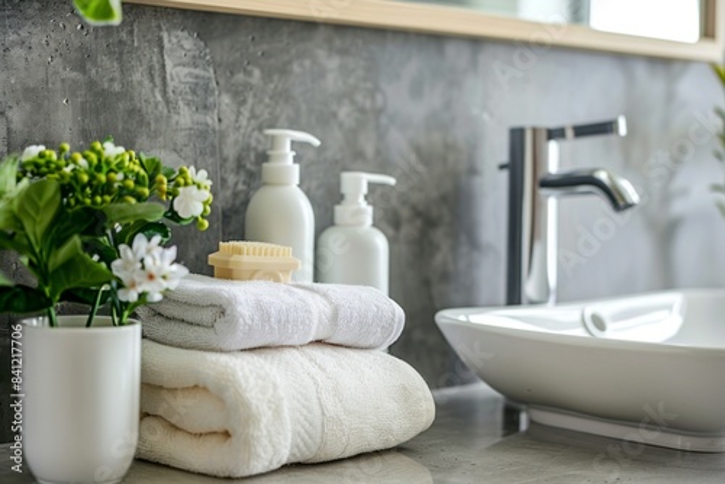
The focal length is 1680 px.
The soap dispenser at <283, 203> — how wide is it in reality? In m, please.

0.06

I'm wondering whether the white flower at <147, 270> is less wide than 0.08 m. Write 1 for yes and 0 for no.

1

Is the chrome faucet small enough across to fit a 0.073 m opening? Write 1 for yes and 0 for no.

0

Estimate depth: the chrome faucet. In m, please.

1.91

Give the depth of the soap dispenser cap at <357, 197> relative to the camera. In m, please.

1.75

